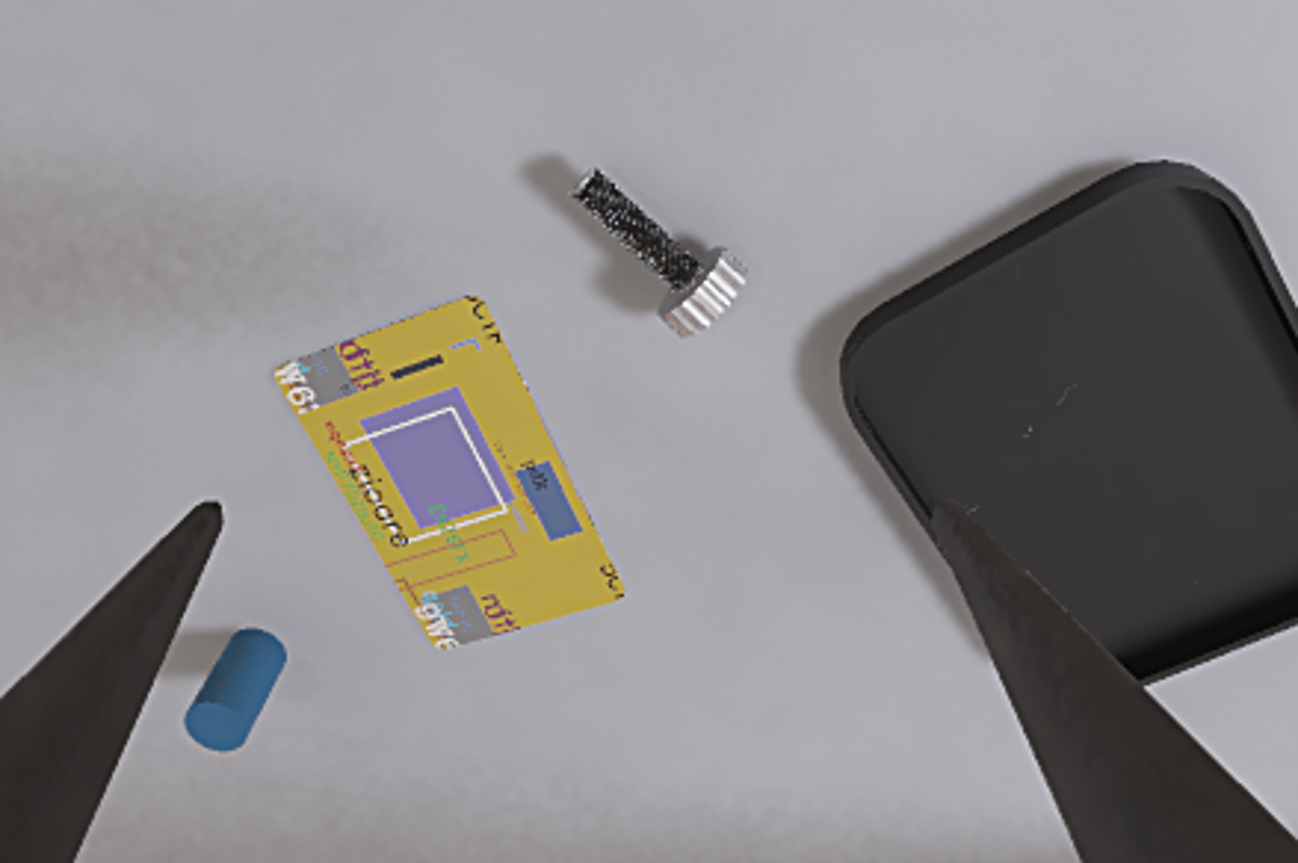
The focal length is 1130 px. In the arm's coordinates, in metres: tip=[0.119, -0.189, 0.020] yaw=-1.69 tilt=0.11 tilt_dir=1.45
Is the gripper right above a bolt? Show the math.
Bolt: pixel (687, 276)
Where the gripper would land: (634, 245)
Gap right in the image: about 0.011 m
Gap up in the image: about -0.002 m
Image right, in the arm's axes = (cos(yaw), sin(yaw)) = (cos(-1.69), sin(-1.69)) = (-0.119, -0.993)
Image up, in the arm's axes = (-sin(yaw), cos(yaw)) = (0.993, -0.119)
Move = gap right * image right + gap up * image up = 0.011 * (-0.119, -0.993) + (-0.002) * (0.993, -0.119) = (-0.003, -0.011) m
New position = tip + move = (0.119, -0.189) + (-0.003, -0.011) = (0.116, -0.200) m
Length of the move = sqrt((-0.003)^2 + (-0.011)^2) = 0.011 m
Lined up (within 0.02 m)? 0.011 < 0.02, so yes
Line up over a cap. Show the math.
Cap: pixel (235, 690)
Where the gripper would land: (634, 245)
Gap right in the image: about -0.095 m
Gap up in the image: about -0.109 m
Image right, in the arm's axes = (cos(yaw), sin(yaw)) = (cos(-1.69), sin(-1.69)) = (-0.119, -0.993)
Image up, in the arm's axes = (-sin(yaw), cos(yaw)) = (0.993, -0.119)
Move = gap right * image right + gap up * image up = -0.095 * (-0.119, -0.993) + (-0.109) * (0.993, -0.119) = (-0.097, 0.107) m
New position = tip + move = (0.119, -0.189) + (-0.097, 0.107) = (0.022, -0.082) m
Length of the move = sqrt((-0.097)^2 + 0.107^2) = 0.144 m
Already lined up (within 0.02 m)? 0.144 >= 0.02, so no
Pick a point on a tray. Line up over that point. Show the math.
Tray: pixel (1130, 421)
Where the gripper would land: (634, 245)
Gap right in the image: about 0.106 m
Gap up in the image: about -0.034 m
Image right, in the arm's axes = (cos(yaw), sin(yaw)) = (cos(-1.69), sin(-1.69)) = (-0.119, -0.993)
Image up, in the arm's axes = (-sin(yaw), cos(yaw)) = (0.993, -0.119)
Move = gap right * image right + gap up * image up = 0.106 * (-0.119, -0.993) + (-0.034) * (0.993, -0.119) = (-0.046, -0.101) m
New position = tip + move = (0.119, -0.189) + (-0.046, -0.101) = (0.073, -0.290) m
Length of the move = sqrt((-0.046)^2 + (-0.101)^2) = 0.111 m
Already lined up (within 0.02 m)? 0.111 >= 0.02, so no
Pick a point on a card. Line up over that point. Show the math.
Card: pixel (453, 474)
Where the gripper would land: (634, 245)
Gap right in the image: about -0.042 m
Gap up in the image: about -0.057 m
Image right, in the arm's axes = (cos(yaw), sin(yaw)) = (cos(-1.69), sin(-1.69)) = (-0.119, -0.993)
Image up, in the arm's axes = (-sin(yaw), cos(yaw)) = (0.993, -0.119)
Move = gap right * image right + gap up * image up = -0.042 * (-0.119, -0.993) + (-0.057) * (0.993, -0.119) = (-0.052, 0.048) m
New position = tip + move = (0.119, -0.189) + (-0.052, 0.048) = (0.067, -0.141) m
Length of the move = sqrt((-0.052)^2 + 0.048^2) = 0.071 m
Already lined up (within 0.02 m)? 0.071 >= 0.02, so no
